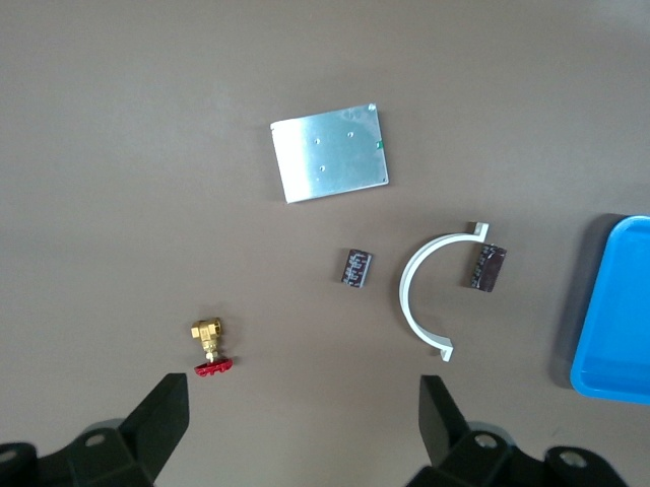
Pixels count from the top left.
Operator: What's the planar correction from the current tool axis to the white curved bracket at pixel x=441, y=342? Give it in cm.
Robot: right by 16.8 cm / down by 10.4 cm
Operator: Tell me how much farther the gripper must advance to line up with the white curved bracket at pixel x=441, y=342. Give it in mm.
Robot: ~379 mm
